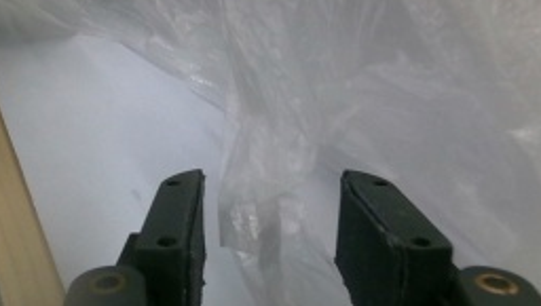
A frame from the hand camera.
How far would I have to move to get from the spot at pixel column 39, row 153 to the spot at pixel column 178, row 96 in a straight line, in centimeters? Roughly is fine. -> 7 centimeters
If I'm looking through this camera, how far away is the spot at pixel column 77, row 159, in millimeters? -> 188 millimeters
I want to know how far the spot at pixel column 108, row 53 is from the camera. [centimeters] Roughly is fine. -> 23 centimeters
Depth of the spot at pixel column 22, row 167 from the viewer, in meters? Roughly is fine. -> 0.19 meters
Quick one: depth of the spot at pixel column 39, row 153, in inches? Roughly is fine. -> 8 inches
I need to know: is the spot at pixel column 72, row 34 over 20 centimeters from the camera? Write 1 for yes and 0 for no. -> 1
